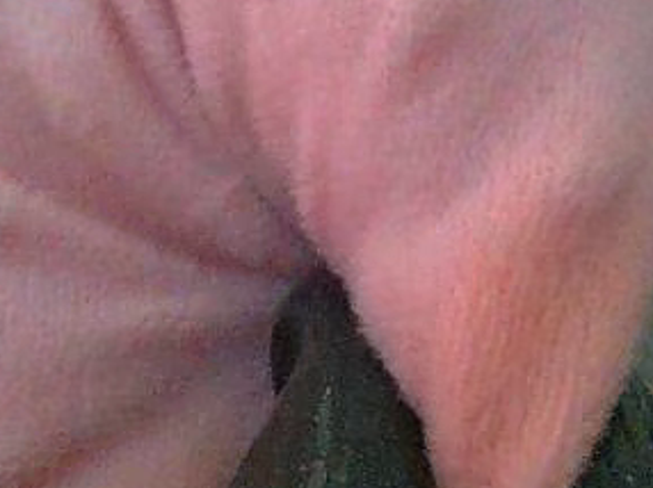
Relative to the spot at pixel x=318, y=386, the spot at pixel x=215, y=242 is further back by 0.033 metres.
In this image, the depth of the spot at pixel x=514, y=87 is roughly 0.067 metres.
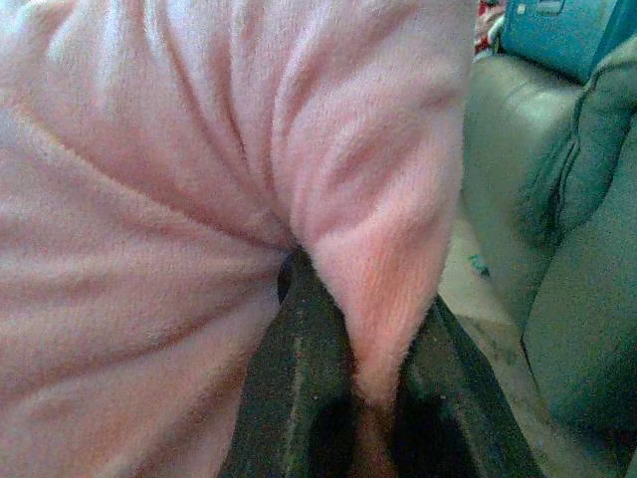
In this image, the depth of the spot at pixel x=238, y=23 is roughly 0.078 metres.
